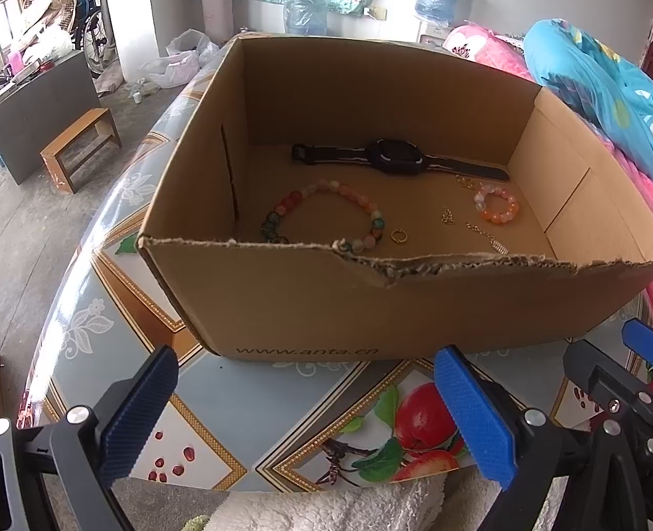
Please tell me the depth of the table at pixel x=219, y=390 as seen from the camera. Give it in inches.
Roughly 6.4 inches
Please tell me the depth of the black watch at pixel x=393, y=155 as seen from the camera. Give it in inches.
Roughly 10.7 inches
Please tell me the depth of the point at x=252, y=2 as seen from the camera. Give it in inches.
Roughly 57.4 inches
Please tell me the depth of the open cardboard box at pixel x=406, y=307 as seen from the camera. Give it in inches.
Roughly 4.6 inches
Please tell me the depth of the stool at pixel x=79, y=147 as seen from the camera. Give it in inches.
Roughly 36.9 inches
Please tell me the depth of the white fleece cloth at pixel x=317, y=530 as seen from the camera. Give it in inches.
Roughly 5.7 inches
